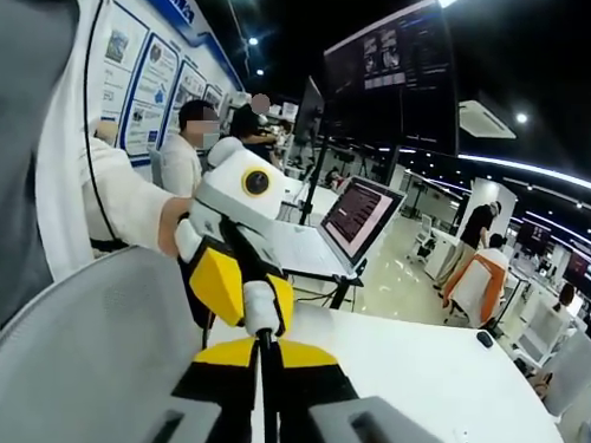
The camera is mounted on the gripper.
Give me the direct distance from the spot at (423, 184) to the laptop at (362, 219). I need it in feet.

roughly 16.6 feet

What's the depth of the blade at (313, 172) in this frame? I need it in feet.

no blade in this image

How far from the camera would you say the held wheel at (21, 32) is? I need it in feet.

no held wheel visible

